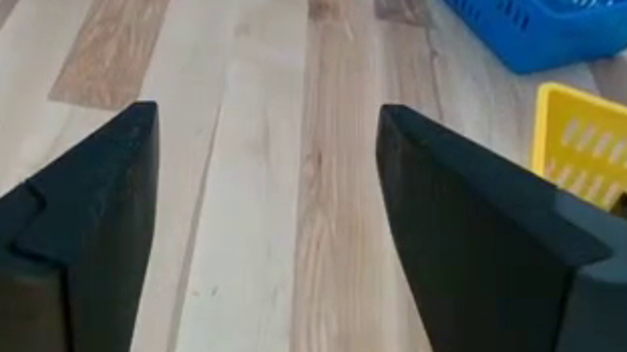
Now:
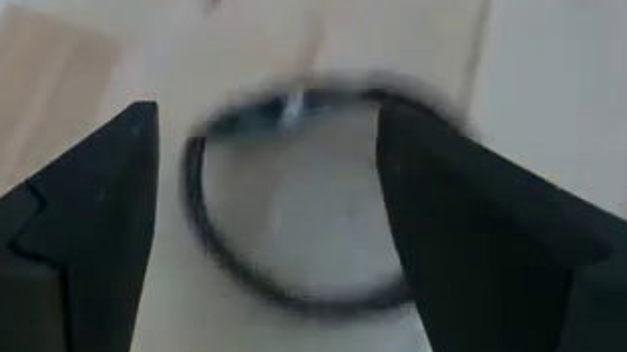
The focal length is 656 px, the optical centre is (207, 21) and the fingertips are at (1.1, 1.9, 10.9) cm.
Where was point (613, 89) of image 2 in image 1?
[282, 208]
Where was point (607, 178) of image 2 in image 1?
[279, 261]
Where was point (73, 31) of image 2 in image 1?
out of view
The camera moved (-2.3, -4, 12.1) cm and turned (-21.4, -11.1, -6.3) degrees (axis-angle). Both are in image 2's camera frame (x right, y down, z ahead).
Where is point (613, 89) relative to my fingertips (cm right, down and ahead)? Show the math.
Same point in image 1: (282, 208)
Lens distortion: small
Without the rotation = (282, 208) rotated by (21.4, 11.1, 6.3) degrees = (403, -26)
Shift in x = 403 - 613 = -210 px
Pixels from centre = 403 - 207 = 196 px
Depth = (focal length * move right - pixels from centre * move ahead) / shift = (656 * (-2.3) - 196 * 12.1) / (-210) = (-1508.8 - 2371.6) / (-210) = -3880.4 / (-210) = 18.5 cm
Right of the camera ≈ 11.6 cm
Down from the camera ≈ 1.9 cm
Offset = (right, down, depth) - fingertips = (11.6, 1.9, 18.5) - (1.1, 1.9, 10.9) = (10.5, 0.0, 7.6) cm
If I closed now, would that point be between the fingertips? no
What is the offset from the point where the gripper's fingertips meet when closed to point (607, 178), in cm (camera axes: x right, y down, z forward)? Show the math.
Same point in image 1: (279, 261)
Lens distortion: small
Without the rotation = (279, 261) rotated by (21.4, 11.1, 6.3) degrees = (391, 23)
Shift in x = 391 - 607 = -216 px
Pixels from centre = 391 - 207 = 184 px
Depth = (focal length * move right - pixels from centre * move ahead) / shift = (656 * (-2.3) - 184 * 12.1) / (-216) = (-1508.8 - 2226.4) / (-216) = -3735.2 / (-216) = 17.3 cm
Right of the camera ≈ 10.7 cm
Down from the camera ≈ 4.2 cm
Offset = (right, down, depth) - fingertips = (10.7, 4.2, 17.3) - (1.1, 1.9, 10.9) = (9.6, 2.3, 6.4) cm
If I closed now, would that point be between the fingertips? no
